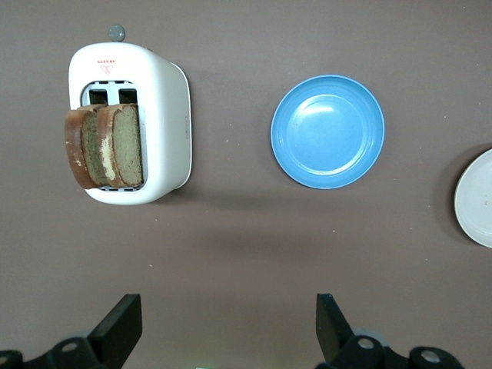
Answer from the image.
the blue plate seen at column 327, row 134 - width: 197mm
